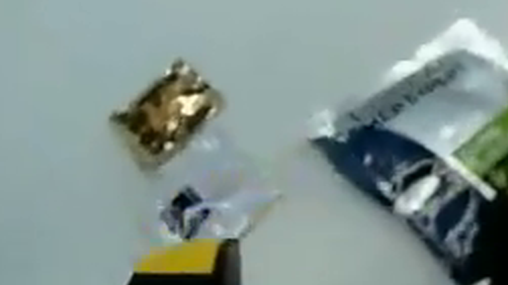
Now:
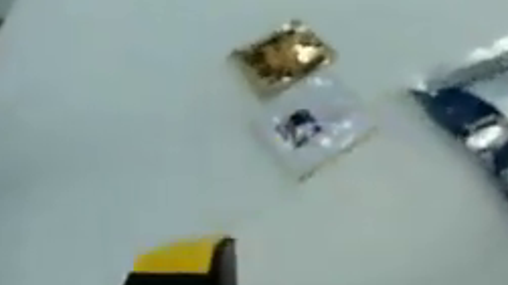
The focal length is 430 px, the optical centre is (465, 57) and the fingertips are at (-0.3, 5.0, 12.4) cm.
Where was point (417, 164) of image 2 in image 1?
[335, 245]
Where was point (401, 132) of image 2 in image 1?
[311, 199]
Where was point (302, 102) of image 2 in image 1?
[186, 175]
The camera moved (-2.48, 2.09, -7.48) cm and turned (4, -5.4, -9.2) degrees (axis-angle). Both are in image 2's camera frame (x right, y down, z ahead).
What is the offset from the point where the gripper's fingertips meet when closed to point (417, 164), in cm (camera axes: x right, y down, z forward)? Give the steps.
Match in image 1: (335, 245)
Lens distortion: too large to triangulate
Depth by eye ~ 23.1 cm
Right of the camera ~ -2.6 cm
Down from the camera ~ 5.9 cm
From the fingertips = (right, down, depth) - fingertips = (-2.6, 5.9, 23.1) - (-0.3, 5.0, 12.4) = (-2.3, 0.9, 10.7) cm
Is that point where the fingertips would close? no
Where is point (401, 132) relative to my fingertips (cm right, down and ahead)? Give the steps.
Match in image 1: (311, 199)
Lens distortion: too large to triangulate
Depth by eye ~ 24.8 cm
Right of the camera = (x - centre x) * depth / focal length = (401 - 465) * 24.8 / 430 = -3.7 cm
Down from the camera = (y - centre y) * depth / focal length = (132 - 57) * 24.8 / 430 = 4.3 cm
From the fingertips = (right, down, depth) - fingertips = (-3.7, 4.3, 24.8) - (-0.3, 5.0, 12.4) = (-3.4, -0.7, 12.4) cm
Is that point where the fingertips would close? no
